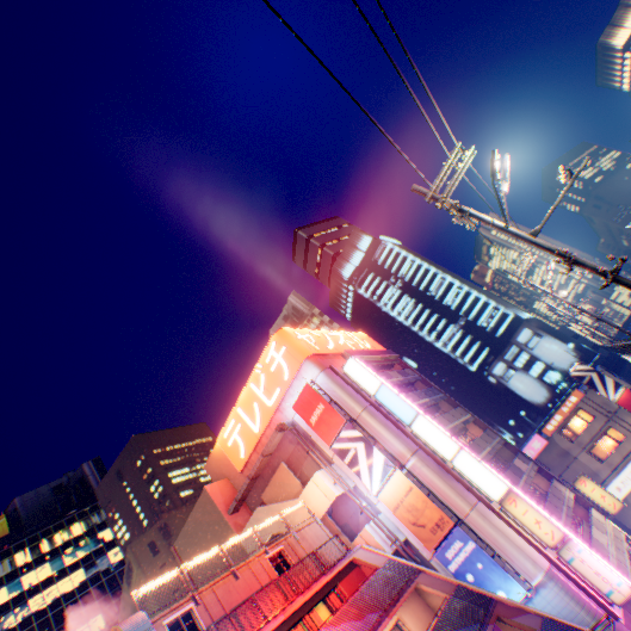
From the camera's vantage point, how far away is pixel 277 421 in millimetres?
32268

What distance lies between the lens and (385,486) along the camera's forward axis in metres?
25.3

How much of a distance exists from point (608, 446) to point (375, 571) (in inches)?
1316

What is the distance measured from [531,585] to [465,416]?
16.4 meters

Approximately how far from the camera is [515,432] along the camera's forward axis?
68.8 metres

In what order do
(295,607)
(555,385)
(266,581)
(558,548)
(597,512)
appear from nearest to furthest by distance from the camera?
(295,607), (266,581), (558,548), (597,512), (555,385)

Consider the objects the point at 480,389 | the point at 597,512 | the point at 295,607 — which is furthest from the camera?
the point at 480,389

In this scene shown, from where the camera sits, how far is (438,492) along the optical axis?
2425cm

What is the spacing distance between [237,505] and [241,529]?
5.89ft

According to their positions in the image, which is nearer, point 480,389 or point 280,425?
point 280,425

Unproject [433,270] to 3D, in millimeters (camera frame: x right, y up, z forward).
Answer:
(24605, 9054, 79643)

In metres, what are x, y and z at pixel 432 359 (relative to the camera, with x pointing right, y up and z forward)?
(24.01, -9.44, 78.45)

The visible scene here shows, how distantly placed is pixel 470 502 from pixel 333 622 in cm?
1116

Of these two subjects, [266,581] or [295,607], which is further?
[266,581]

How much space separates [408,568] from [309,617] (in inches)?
230

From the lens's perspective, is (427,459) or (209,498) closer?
(427,459)

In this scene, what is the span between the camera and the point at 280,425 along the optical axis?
29.2m

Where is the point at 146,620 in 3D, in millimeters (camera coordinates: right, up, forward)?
(-6557, -11897, 14712)

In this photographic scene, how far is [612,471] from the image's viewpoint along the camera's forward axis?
39.0 metres

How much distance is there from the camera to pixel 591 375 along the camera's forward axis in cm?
4183

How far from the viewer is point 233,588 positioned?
18.0 meters

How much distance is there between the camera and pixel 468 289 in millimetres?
75405

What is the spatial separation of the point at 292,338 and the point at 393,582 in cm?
1851
